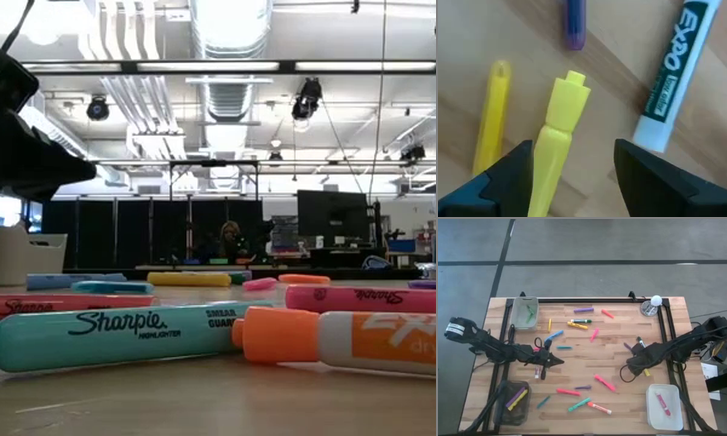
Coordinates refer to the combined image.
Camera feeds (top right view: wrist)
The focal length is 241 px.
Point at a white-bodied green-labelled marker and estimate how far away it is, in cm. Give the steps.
Pixel: (672, 73)
Endpoints: (664, 56), (694, 68)
Size in the image = sqrt((694 - 664)^2 + (68 - 56)^2) = 32 px
Real size ≈ 1.9 cm
Distance from the camera = focal length * real size / size in the image = 241 * 1.9 / 32 = 14.3 cm
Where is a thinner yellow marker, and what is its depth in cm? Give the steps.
Pixel: (492, 116)
Endpoints: (481, 116), (504, 121)
Size in the image = sqrt((504 - 481)^2 + (121 - 116)^2) = 24 px
Real size ≈ 1.2 cm
Distance from the camera = focal length * real size / size in the image = 241 * 1.2 / 24 = 12.0 cm
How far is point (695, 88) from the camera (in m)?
0.15
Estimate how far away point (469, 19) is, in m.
0.12
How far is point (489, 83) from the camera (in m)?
0.12
